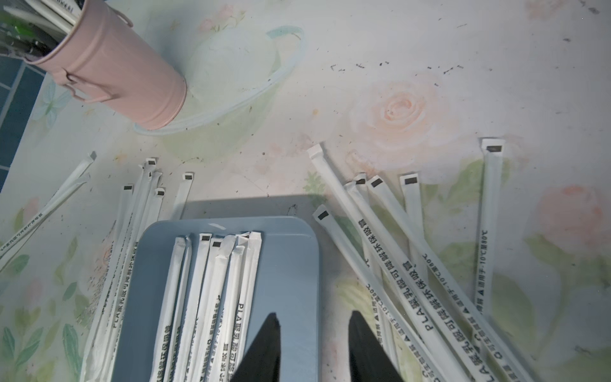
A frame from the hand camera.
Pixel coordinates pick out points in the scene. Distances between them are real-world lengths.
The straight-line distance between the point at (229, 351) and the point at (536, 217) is 282 millimetres.
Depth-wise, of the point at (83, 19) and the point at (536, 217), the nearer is the point at (536, 217).
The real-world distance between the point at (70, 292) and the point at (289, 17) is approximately 454 millimetres.
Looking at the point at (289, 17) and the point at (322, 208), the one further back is the point at (289, 17).
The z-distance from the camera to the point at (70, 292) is 286 millimetres.
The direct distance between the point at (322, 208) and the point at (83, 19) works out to 283 millimetres.
